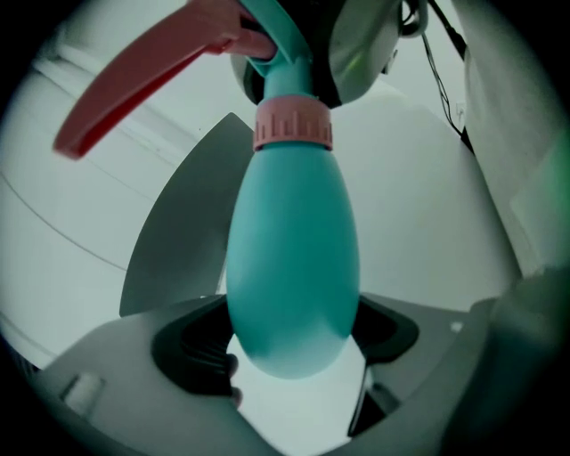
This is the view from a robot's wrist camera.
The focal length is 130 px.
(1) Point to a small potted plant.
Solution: I can't tell, because I don't see any small potted plant.
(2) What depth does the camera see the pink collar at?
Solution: 6 cm, roughly.
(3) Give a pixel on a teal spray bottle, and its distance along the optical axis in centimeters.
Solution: <293, 241>, 6 cm
